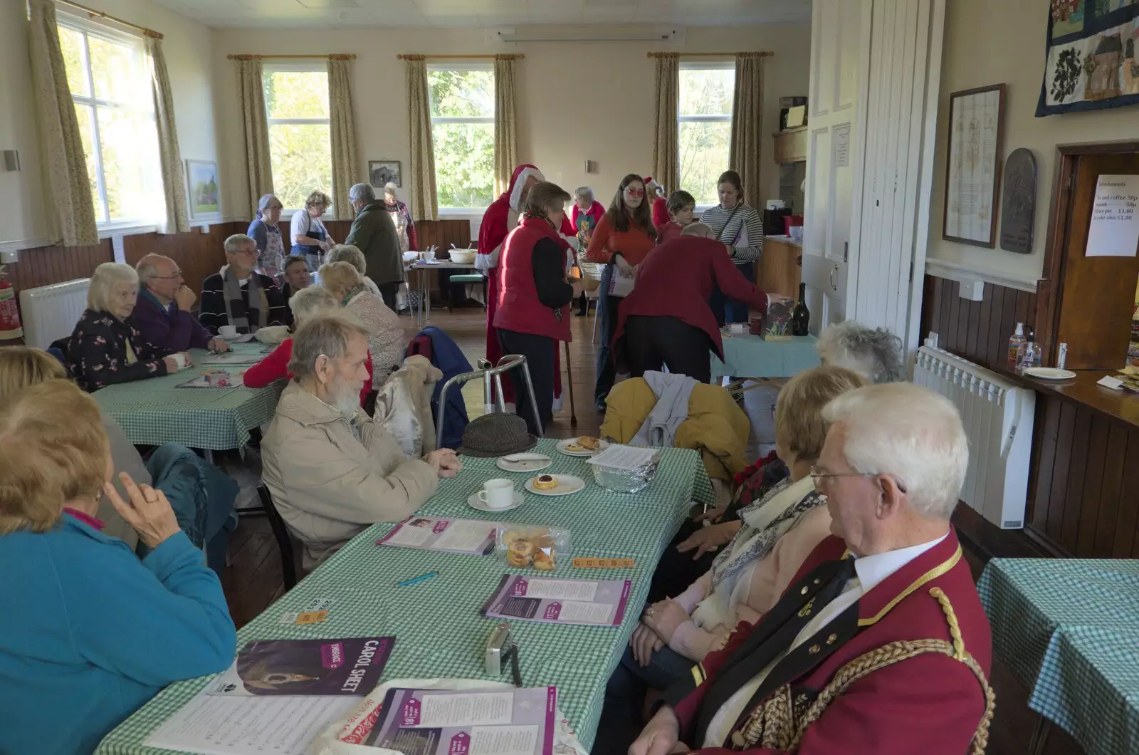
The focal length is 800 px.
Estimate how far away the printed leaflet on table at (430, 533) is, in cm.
191.1
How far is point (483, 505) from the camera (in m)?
2.09
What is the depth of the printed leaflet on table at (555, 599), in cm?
159.5
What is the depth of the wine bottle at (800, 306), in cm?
446.9
